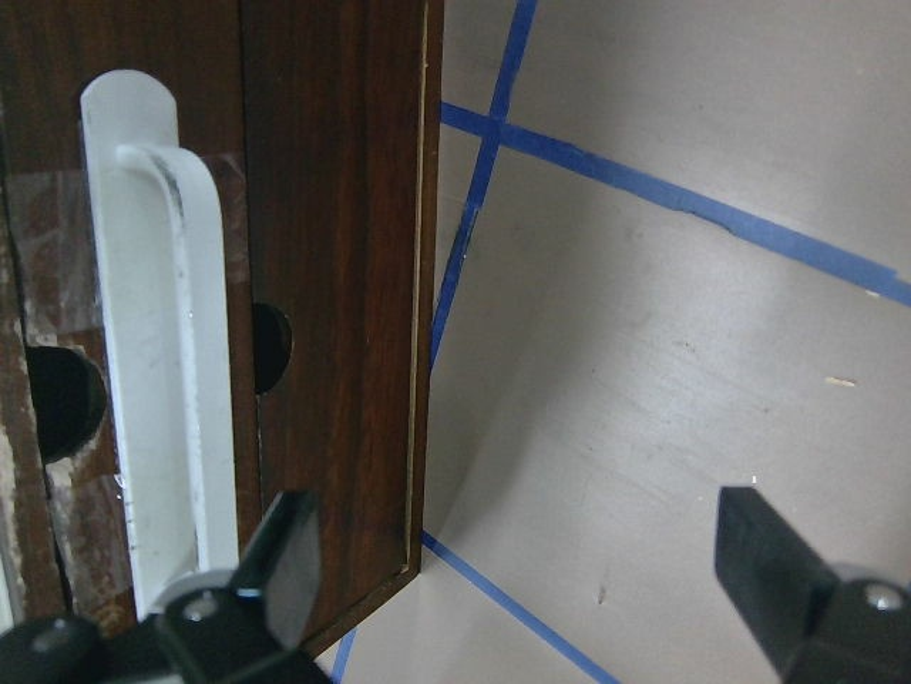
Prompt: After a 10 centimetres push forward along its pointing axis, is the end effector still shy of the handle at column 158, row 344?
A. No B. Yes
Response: A

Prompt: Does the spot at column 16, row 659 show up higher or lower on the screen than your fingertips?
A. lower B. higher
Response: A

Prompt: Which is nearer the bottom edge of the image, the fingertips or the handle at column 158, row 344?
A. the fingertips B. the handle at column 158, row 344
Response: A

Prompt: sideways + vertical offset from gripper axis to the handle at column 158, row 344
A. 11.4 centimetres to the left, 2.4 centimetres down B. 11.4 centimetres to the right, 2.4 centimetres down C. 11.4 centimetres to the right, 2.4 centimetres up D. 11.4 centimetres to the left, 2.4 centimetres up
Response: D

